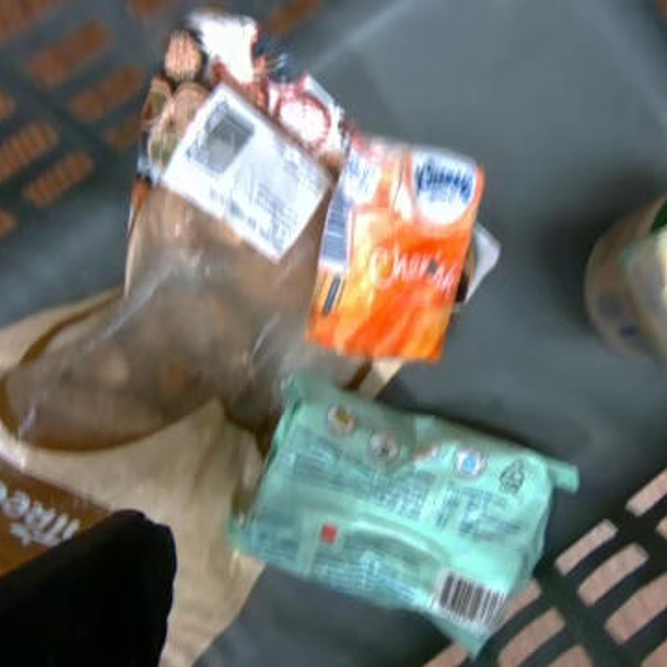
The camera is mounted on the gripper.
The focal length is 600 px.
If a horizontal line swept down the image from its top edge, which would it touch first, the orange packet at (402, 212) or the green wipes packet at (399, 515)? the orange packet
If your eyes travel down the frame, which of the orange packet at (402, 212) or the green wipes packet at (399, 515) is the final one they meet? the green wipes packet
